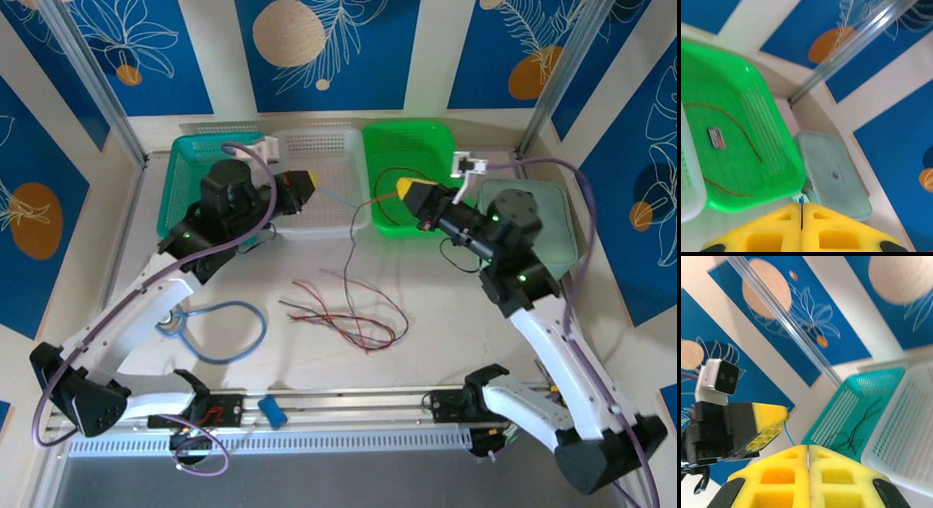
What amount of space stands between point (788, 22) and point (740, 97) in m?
0.235

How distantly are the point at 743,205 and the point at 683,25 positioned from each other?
390 millimetres

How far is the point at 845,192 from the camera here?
659mm

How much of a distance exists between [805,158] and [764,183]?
11.5 cm

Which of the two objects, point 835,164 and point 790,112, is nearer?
point 835,164

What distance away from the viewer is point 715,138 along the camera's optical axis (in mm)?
556

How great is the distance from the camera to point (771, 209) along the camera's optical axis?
56.8 cm

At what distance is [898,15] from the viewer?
72.6 cm

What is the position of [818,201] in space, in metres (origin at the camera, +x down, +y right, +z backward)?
(0.171, 0.026, -0.566)

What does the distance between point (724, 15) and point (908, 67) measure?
1.662 feet

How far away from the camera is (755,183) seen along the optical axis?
0.569m

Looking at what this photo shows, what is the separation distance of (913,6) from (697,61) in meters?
0.604

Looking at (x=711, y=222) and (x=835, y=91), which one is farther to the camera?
(x=835, y=91)

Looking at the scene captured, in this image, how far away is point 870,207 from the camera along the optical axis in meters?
0.705

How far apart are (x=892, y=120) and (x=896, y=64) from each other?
161 mm

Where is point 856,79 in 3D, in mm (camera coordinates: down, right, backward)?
(-150, 160, -807)

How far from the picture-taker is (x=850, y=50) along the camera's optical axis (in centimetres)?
80.3

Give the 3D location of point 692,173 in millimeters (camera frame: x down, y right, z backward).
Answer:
(71, -174, -370)

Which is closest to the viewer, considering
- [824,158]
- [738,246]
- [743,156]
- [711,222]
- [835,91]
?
[738,246]

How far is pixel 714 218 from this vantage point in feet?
1.509

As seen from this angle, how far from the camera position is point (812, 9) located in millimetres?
619

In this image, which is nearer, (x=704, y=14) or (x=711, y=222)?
(x=711, y=222)

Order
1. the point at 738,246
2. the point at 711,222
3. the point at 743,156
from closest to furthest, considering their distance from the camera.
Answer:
1. the point at 738,246
2. the point at 711,222
3. the point at 743,156
